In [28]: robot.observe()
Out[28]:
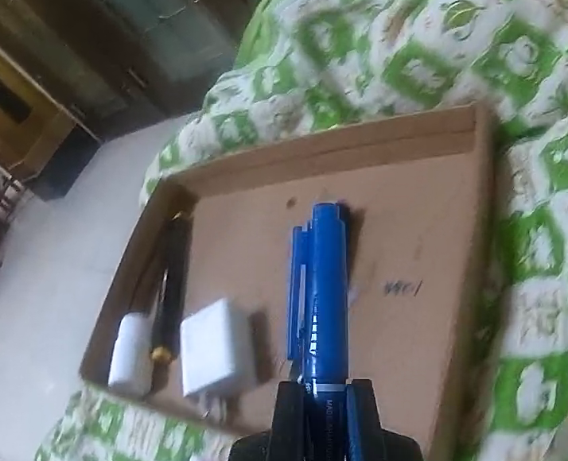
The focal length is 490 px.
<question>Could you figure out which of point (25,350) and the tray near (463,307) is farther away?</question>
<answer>Point (25,350)</answer>
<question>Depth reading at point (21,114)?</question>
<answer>2.42m</answer>
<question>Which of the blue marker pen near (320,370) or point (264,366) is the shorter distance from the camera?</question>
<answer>The blue marker pen near (320,370)</answer>
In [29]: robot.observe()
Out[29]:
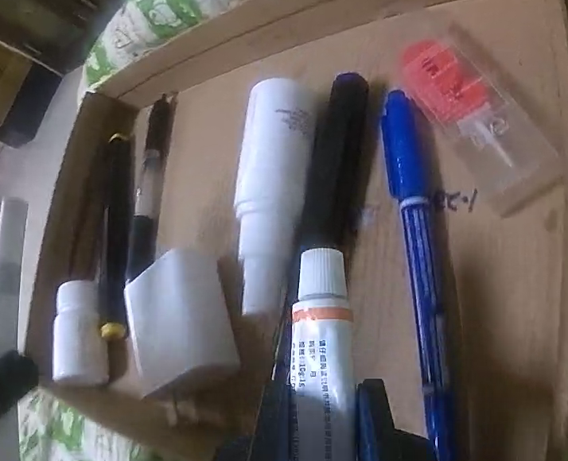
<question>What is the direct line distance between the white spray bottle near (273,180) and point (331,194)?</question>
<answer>0.02m</answer>
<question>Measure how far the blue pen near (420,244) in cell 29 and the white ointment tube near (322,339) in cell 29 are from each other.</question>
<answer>0.06m</answer>
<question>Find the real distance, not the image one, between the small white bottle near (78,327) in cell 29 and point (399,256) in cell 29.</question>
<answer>0.18m</answer>
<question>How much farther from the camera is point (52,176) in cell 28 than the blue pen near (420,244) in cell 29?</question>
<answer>2.38m</answer>
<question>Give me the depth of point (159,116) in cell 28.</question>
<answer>2.21m</answer>
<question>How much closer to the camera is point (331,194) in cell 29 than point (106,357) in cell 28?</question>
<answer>0.20m</answer>
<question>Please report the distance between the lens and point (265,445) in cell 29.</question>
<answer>0.09m</answer>
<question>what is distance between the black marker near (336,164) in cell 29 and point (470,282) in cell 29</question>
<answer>0.07m</answer>
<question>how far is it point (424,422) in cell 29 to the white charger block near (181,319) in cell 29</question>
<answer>0.10m</answer>
